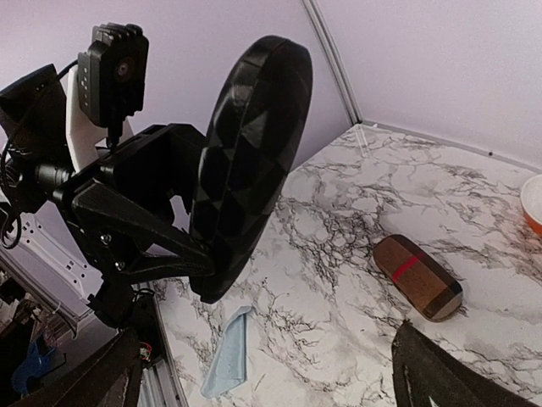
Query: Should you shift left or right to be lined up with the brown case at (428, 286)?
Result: Right.
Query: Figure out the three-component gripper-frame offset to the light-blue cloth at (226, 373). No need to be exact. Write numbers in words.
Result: Left: fifty-seven millimetres, then down: three hundred fourteen millimetres, then forward: one hundred seventy-three millimetres.
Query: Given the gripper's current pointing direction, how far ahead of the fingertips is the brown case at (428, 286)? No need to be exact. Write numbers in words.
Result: One hundred seventy-six millimetres.
